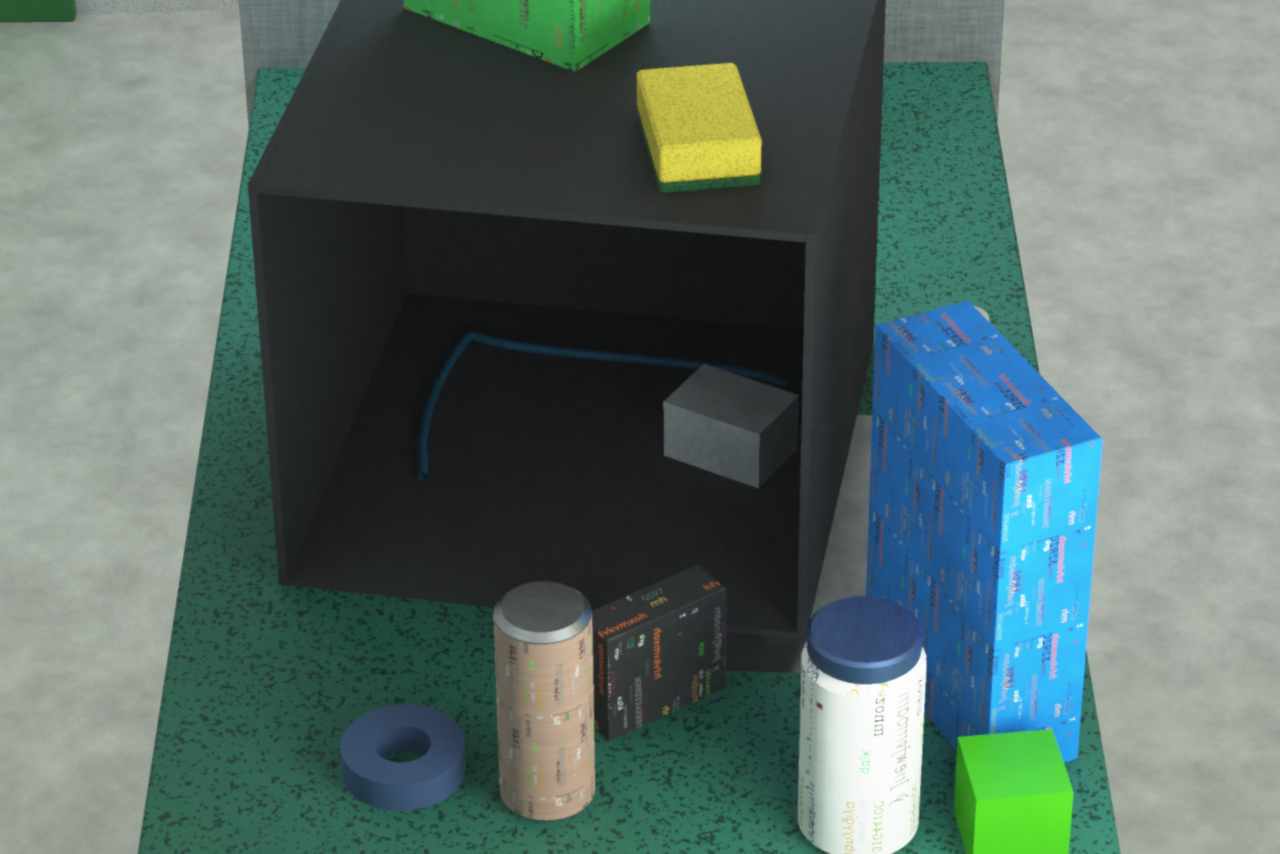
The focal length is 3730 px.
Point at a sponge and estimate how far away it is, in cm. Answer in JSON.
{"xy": [698, 128], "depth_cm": 207.1}
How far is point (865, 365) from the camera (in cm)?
241.2
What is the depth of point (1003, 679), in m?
2.047
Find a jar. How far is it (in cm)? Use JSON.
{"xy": [861, 726], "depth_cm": 198.0}
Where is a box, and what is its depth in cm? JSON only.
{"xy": [983, 523], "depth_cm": 200.4}
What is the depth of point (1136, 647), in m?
3.609
